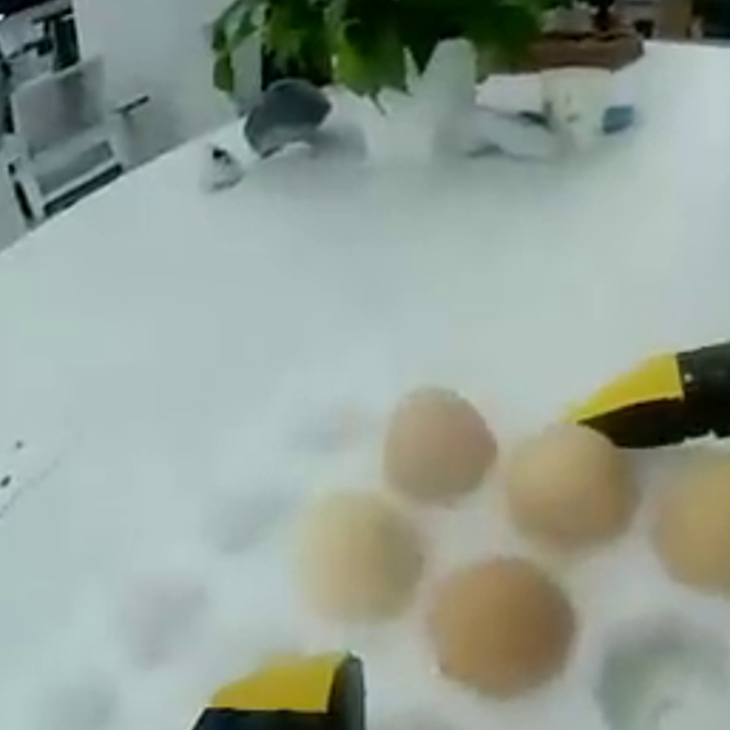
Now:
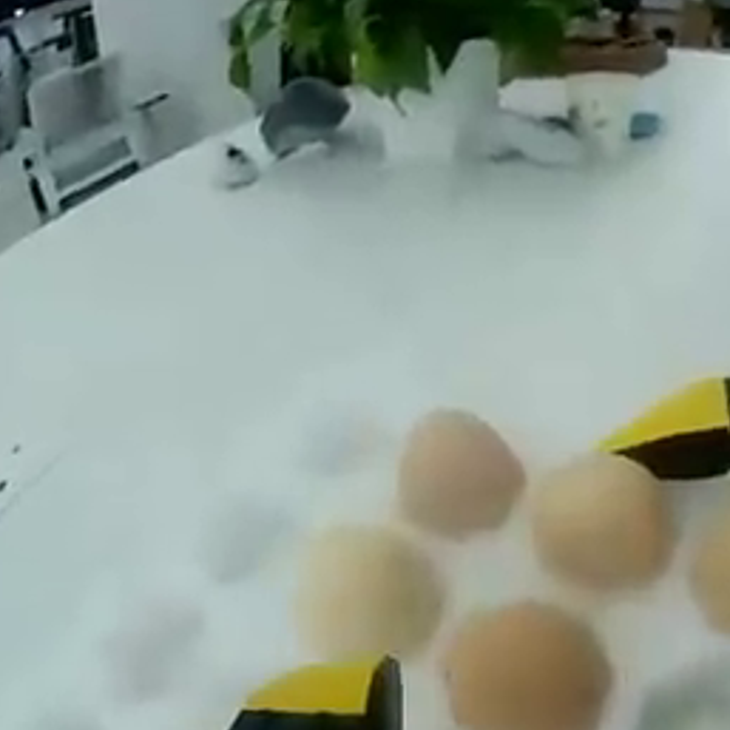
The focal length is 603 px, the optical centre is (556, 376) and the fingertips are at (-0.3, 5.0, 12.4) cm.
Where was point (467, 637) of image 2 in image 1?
[449, 593]
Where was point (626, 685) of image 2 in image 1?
[590, 630]
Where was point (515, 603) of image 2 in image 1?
[491, 560]
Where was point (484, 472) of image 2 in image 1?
[461, 445]
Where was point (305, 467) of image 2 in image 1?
[296, 448]
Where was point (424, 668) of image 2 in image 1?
[410, 624]
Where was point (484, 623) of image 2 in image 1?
[464, 579]
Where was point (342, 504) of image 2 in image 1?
[335, 477]
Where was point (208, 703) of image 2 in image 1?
[214, 666]
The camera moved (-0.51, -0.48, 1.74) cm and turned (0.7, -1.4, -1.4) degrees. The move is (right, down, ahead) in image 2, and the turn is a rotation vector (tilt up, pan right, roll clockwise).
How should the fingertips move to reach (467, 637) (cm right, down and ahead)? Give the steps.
In image 1: (449, 593)
Lens distortion: too large to triangulate
Depth ≈ 13.8 cm
Right of the camera ≈ -2.2 cm
Down from the camera ≈ 6.4 cm
From the fingertips = (right, down, depth) - fingertips = (-2.2, 6.4, 13.8) - (-0.3, 5.0, 12.4) = (-1.9, 1.4, 1.4) cm
Would closing now pinch that exact spot? maybe
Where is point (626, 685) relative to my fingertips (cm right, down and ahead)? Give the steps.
In image 1: (590, 630)
Lens distortion: too large to triangulate
Depth ≈ 14.0 cm
Right of the camera ≈ 1.8 cm
Down from the camera ≈ 8.0 cm
From the fingertips = (right, down, depth) - fingertips = (1.8, 8.0, 14.0) - (-0.3, 5.0, 12.4) = (2.1, 3.0, 1.6) cm
Would closing now pinch that exact spot? no
